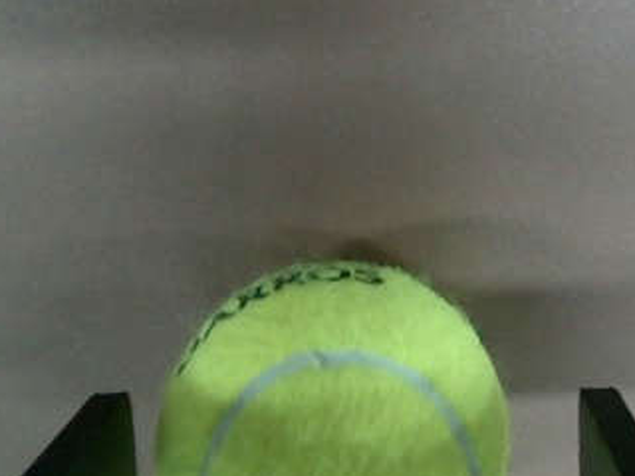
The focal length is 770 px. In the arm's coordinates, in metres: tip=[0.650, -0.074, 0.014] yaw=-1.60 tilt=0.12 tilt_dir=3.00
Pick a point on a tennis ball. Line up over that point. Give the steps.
Tennis ball: at (334, 429)
Where the gripper would land: (357, 405)
Offset right in the picture ≈ -0.002 m
Offset up in the picture ≈ 0.018 m (measured in the arm's xy plane; from this camera angle, the point appears below the landing spot)
Picture right, in the arm's axes = (cos(yaw), sin(yaw)) = (cos(-1.60), sin(-1.60)) = (-0.029, -1.000)
Picture up, in the arm's axes = (-sin(yaw), cos(yaw)) = (1.000, -0.029)
Move = offset right × picture right + offset up × picture up = -0.002 × (-0.029, -1.000) + 0.018 × (1.000, -0.029) = (0.018, 0.001) m
New position = tip + move = (0.650, -0.074) + (0.018, 0.001) = (0.668, -0.073) m
Distance to move = √(0.018² + 0.001²) = 0.018 m
Lined up before the move (within 0.02 m)? 0.018 < 0.02, so yes
